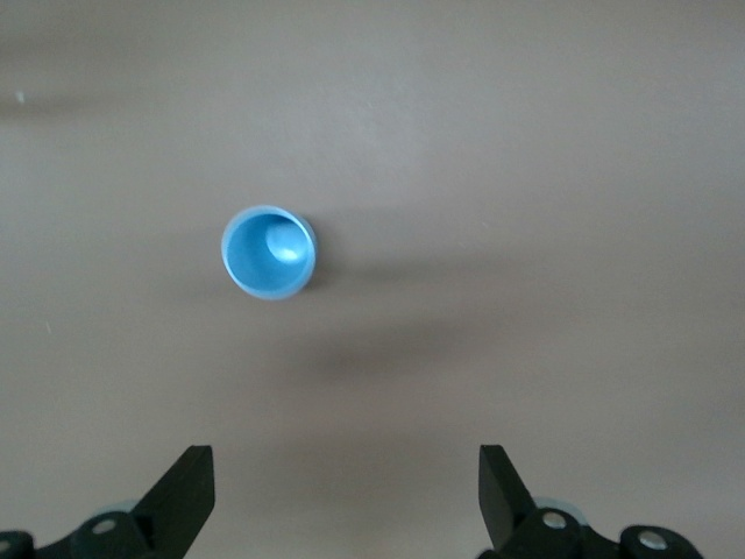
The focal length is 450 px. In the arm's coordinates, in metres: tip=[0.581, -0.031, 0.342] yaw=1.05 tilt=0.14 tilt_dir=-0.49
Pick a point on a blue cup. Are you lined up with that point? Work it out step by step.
Blue cup: pixel (268, 241)
Going straight down, the gripper lands at: (364, 268)
Offset right in the image ≈ -0.104 m
Offset up in the image ≈ 0.033 m
Image right, in the arm's axes = (cos(yaw), sin(yaw)) = (cos(1.05), sin(1.05)) = (0.498, 0.867)
Image up, in the arm's axes = (-sin(yaw), cos(yaw)) = (-0.867, 0.498)
Move = offset right × image right + offset up × image up = -0.104 × (0.498, 0.867) + 0.033 × (-0.867, 0.498) = (-0.080, -0.074) m
Goal = tip + move = (0.581, -0.031) + (-0.080, -0.074) = (0.501, -0.105) m
Length of the move = √((-0.080)² + (-0.074)²) = 0.109 m
Lined up (within 0.02 m)? 0.109 ≥ 0.02, so no
